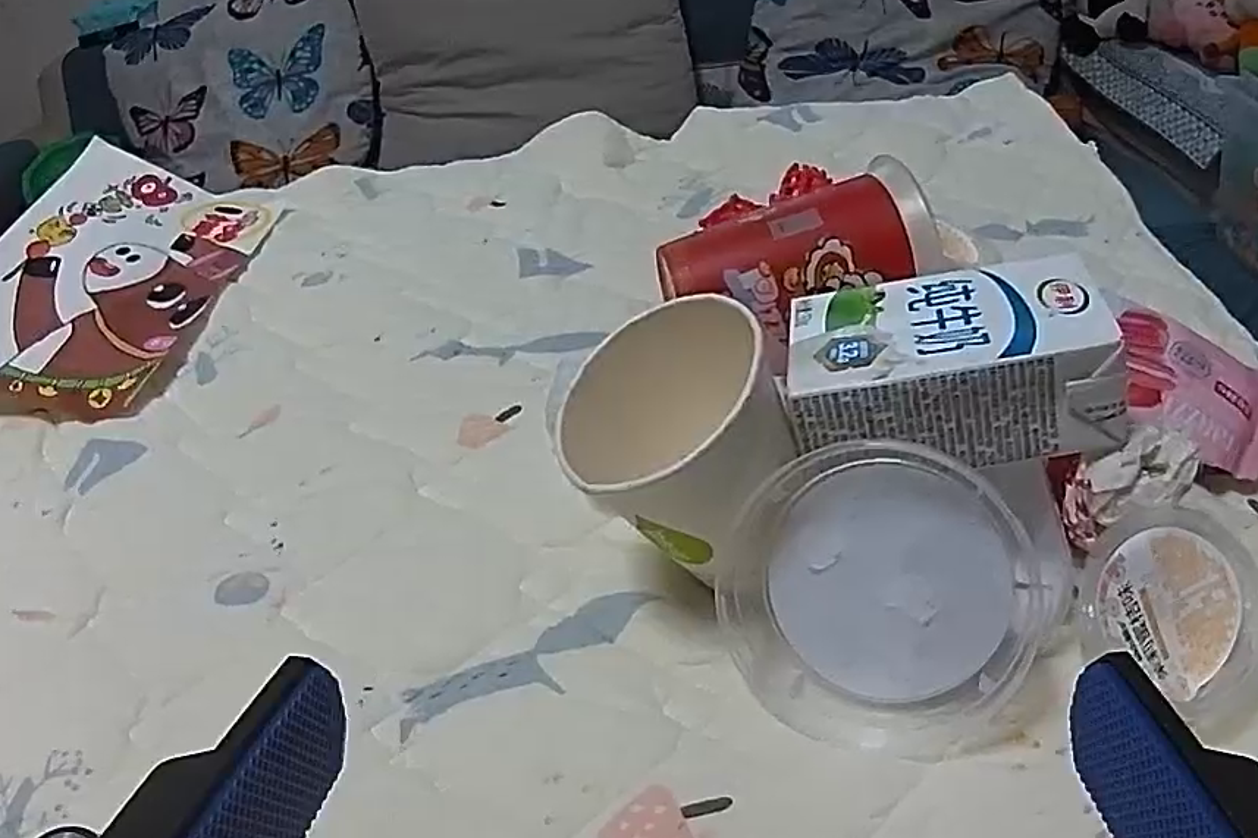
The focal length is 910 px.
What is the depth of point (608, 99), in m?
1.560
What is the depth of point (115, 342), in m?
0.470
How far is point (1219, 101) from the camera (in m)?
1.210
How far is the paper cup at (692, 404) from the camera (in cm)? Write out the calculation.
Actual size: about 7.3 cm
Opposite edges: (621, 515), (752, 313)
Size in the image = sqrt((752 - 621)^2 + (515 - 313)^2) = 241 px
Depth = focal length * actual size / size in the image = 910 * 7.3 / 241 = 27.6 cm
